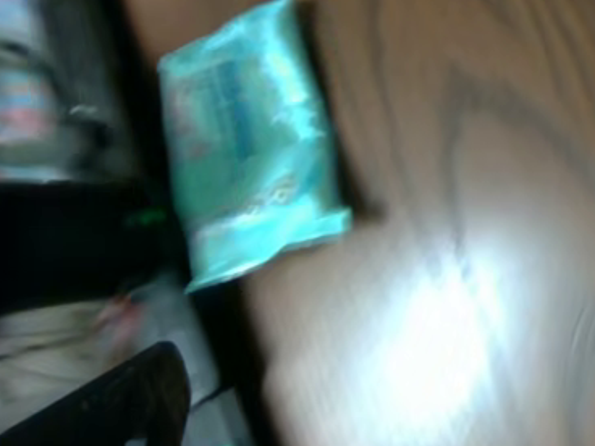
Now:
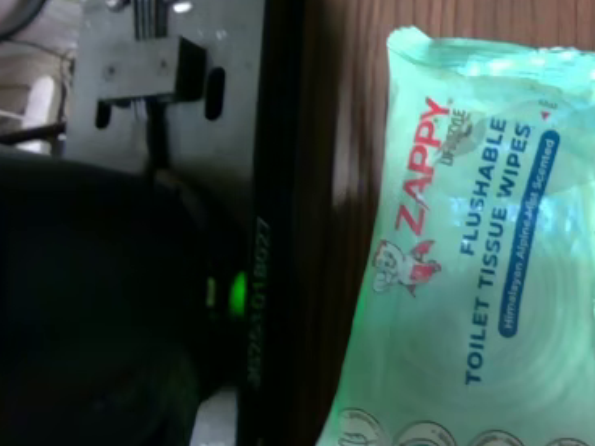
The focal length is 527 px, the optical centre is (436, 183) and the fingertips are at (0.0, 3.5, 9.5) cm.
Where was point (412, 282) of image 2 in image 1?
[198, 155]
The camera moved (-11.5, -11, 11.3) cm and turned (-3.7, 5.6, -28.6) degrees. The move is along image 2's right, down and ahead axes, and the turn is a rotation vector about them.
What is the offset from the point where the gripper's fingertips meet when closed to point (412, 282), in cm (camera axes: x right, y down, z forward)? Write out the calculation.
Match in image 1: (198, 155)
Lens distortion: small
Corrected for the turn = (198, 155) rotated by (3.7, -5.6, 28.6) degrees = (186, -11)
Parallax in y = -11 − 282 = -293 px
Pixels from centre = -11 − 183 = -194 px
Depth = (focal length × move down − pixels from centre × move ahead) / parallax = (527 × (-11) − (-194) × 11.3) / (-293) = (-5797 − (-2192.2)) / (-293) = -3604.8 / (-293) = 12.3 cm
Right of the camera = (x − centre x) × depth / focal length = (412 − 436) × 12.3 / 527 = -0.6 cm
Down from the camera = (y − centre y) × depth / focal length = (282 − 183) × 12.3 / 527 = 2.3 cm
Offset = (right, down, depth) − fingertips = (-0.6, 2.3, 12.3) − (0.0, 3.5, 9.5) = (-0.6, -1.2, 2.8) cm
Would closing now pinch that exact spot? no
